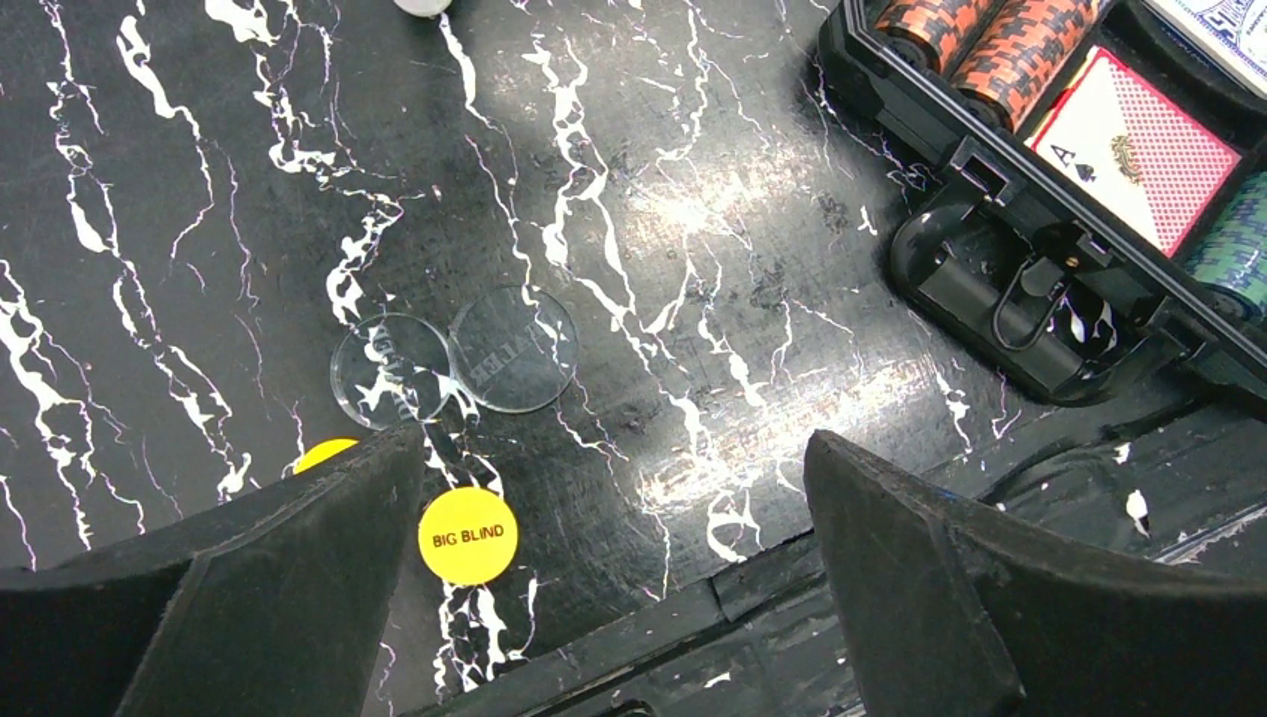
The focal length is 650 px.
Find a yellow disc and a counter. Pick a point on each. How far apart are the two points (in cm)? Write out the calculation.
Yellow disc: pixel (468, 535), depth ≈ 31.6 cm
Counter: pixel (717, 224), depth ≈ 32.7 cm
Difference across the image ≈ 19.8 cm
Depth difference = 32.7 − 31.6 = 1.1 cm
Straight-line distance = √(difference across the image² + depth difference²) = √(19.8² + 1.1²) = 19.8 cm
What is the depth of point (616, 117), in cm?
32.4
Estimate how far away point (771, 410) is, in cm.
32.9
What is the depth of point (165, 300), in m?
0.310
